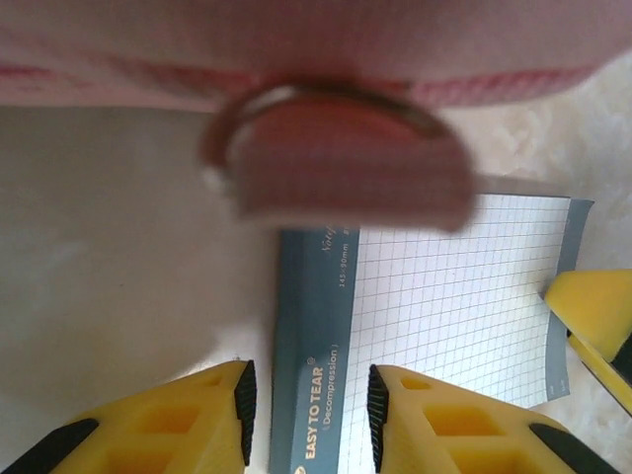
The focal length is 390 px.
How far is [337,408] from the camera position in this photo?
0.13 meters

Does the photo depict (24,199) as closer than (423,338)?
Yes

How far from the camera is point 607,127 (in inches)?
7.65

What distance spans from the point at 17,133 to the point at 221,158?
4.1 cm

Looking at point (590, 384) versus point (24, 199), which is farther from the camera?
point (590, 384)

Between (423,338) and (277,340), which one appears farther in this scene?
(423,338)

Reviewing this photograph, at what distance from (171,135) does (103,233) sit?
2.7cm

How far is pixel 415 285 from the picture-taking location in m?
0.14

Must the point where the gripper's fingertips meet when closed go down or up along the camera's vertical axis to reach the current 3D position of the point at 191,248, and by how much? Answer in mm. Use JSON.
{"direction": "up", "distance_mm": 32}

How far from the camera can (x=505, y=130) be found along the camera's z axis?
152mm

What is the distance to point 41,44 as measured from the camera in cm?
7.2

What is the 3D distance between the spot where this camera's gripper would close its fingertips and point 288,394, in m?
0.03

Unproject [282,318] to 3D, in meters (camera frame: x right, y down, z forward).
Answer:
(-0.008, 0.023, 0.113)

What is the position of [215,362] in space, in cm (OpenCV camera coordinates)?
(-2.6, 3.3, 10.5)

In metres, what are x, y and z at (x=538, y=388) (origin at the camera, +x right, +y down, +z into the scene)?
(0.117, 0.076, 0.196)

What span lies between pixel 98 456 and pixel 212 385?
0.03 meters

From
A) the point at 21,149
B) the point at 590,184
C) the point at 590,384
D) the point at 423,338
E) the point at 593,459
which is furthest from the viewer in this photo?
the point at 590,384

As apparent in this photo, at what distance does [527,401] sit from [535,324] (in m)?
0.04

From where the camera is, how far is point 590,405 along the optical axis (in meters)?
0.24

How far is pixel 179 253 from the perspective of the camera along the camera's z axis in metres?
0.10

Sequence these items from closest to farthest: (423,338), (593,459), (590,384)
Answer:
(593,459) → (423,338) → (590,384)

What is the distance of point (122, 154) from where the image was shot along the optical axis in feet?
0.28

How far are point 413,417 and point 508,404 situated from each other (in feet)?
0.06

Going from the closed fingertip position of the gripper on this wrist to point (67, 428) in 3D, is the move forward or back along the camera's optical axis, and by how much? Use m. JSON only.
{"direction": "back", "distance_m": 0.032}

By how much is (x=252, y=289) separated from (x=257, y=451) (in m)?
0.05

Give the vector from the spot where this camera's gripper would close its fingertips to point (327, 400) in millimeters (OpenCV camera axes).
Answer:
(5, 17, 30)

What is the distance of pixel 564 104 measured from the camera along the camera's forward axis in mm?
170
